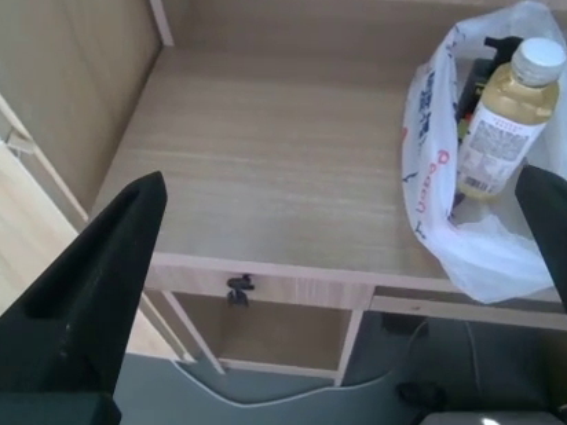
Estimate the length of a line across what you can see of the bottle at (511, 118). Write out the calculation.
True size ≈ 5.9 cm
Edge pixels: (480, 101), (539, 134)
Size in the image = sqrt((539 - 480)^2 + (134 - 101)^2) = 68 px
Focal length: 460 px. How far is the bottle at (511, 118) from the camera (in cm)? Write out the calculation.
Distance from the camera = focal length * true size / size in the image = 460 * 5.9 / 68 = 39.9 cm
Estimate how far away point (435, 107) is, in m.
0.459
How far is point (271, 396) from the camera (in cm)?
106.1
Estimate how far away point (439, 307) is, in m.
0.560
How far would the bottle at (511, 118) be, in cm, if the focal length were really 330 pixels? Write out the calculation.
Distance from the camera = focal length * true size / size in the image = 330 * 5.9 / 68 = 28.6 cm
